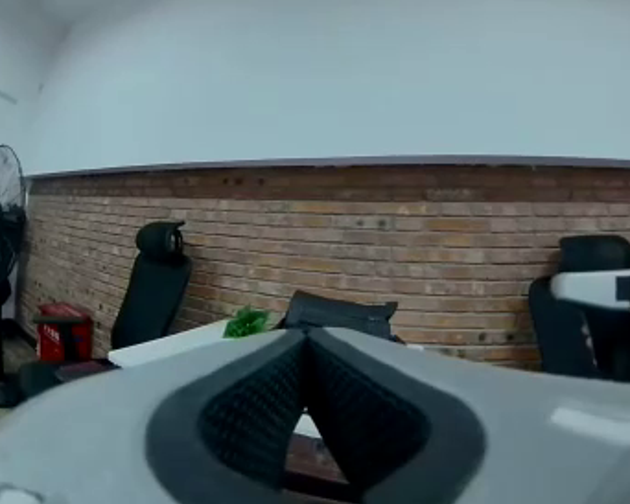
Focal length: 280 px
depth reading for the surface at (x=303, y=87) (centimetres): 97.6
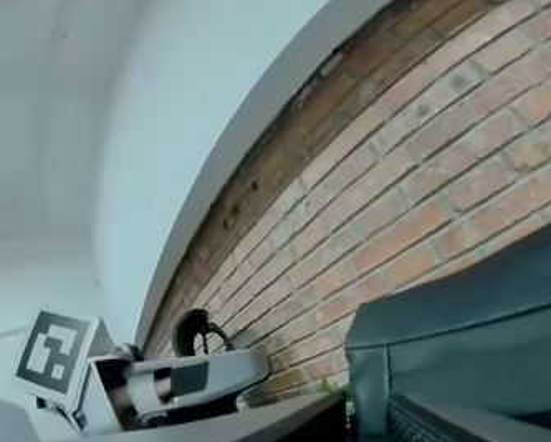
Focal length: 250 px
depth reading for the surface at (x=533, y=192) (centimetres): 24.8
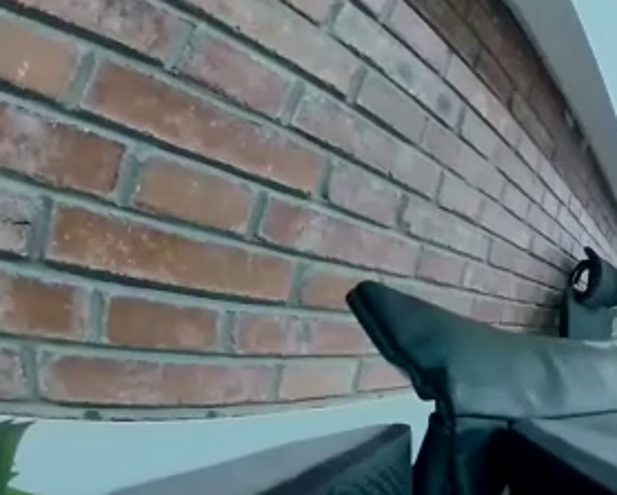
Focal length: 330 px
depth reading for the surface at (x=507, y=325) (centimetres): 63.9
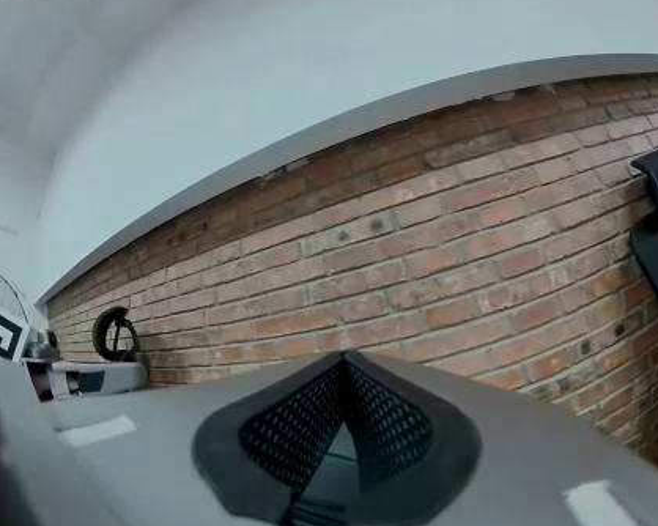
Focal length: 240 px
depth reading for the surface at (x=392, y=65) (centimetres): 40.0
